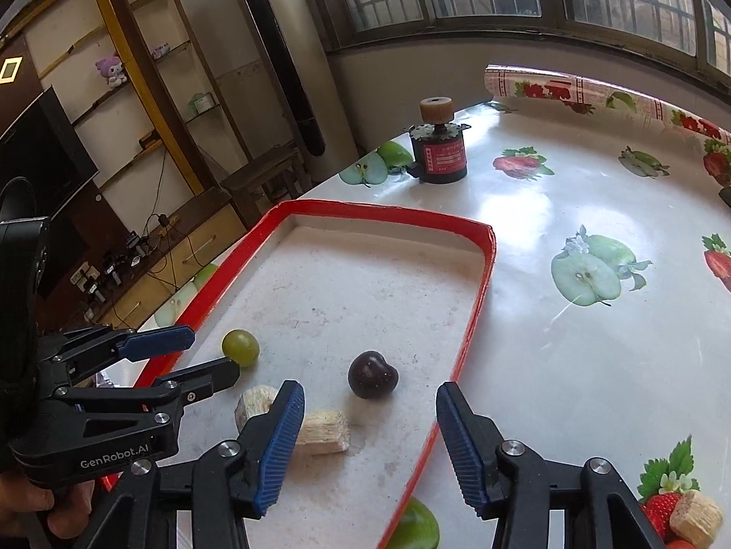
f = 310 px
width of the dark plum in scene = 27 mm
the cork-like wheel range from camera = 257 mm
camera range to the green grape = 201 mm
